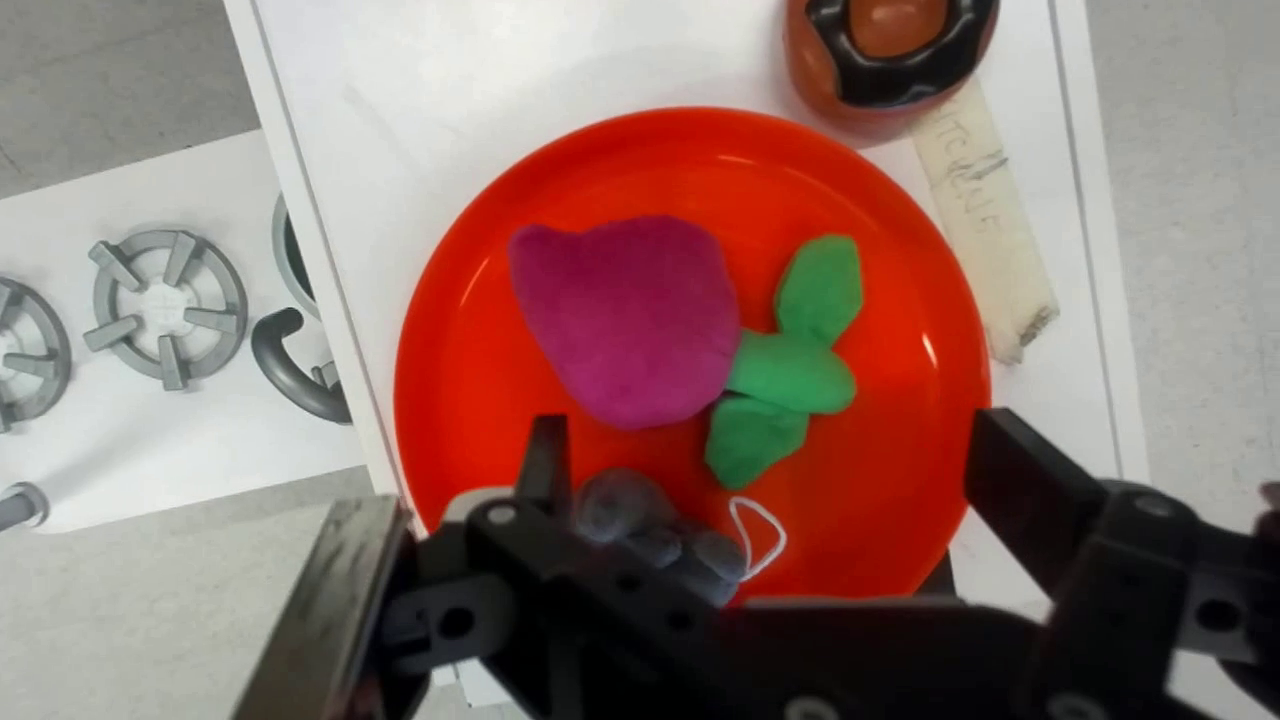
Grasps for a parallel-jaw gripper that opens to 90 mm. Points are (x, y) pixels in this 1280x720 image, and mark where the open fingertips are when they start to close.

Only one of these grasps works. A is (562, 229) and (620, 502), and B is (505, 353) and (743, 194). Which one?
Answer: B

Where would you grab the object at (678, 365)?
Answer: [[512, 317], [754, 297]]

